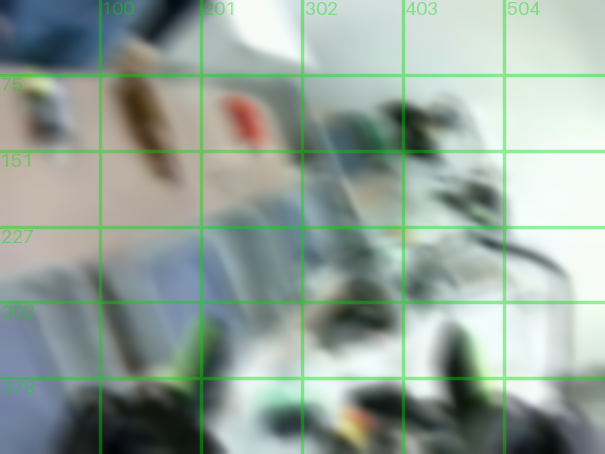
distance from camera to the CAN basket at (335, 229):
101 cm.
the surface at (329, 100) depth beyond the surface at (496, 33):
72 cm.
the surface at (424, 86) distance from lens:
293 cm.
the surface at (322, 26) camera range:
305 cm.
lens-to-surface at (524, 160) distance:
275 cm.
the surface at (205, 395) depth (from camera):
12 cm.
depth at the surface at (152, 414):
9 cm.
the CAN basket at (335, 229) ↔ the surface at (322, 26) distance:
264 cm.
